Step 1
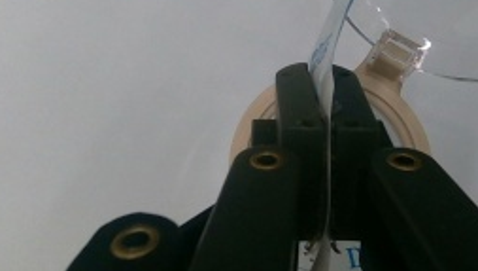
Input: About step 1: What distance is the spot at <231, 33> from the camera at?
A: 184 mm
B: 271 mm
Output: B
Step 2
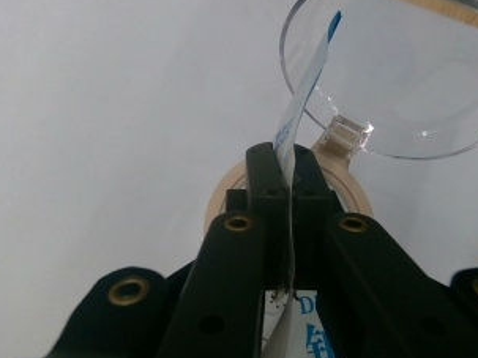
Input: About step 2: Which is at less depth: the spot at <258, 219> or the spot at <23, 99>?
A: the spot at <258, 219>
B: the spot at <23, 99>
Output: A
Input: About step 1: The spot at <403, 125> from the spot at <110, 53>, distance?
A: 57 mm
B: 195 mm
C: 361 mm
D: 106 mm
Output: B
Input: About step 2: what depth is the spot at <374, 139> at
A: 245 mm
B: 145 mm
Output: B
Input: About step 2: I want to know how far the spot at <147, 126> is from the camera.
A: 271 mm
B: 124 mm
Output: A
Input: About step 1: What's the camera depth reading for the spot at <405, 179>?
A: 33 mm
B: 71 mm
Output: B
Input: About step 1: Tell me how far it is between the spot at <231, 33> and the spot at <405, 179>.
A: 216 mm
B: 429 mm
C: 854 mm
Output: A
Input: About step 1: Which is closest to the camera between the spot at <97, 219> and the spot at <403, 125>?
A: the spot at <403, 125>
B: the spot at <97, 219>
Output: A
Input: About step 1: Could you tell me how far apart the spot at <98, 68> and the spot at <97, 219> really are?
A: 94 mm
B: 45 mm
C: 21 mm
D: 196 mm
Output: A
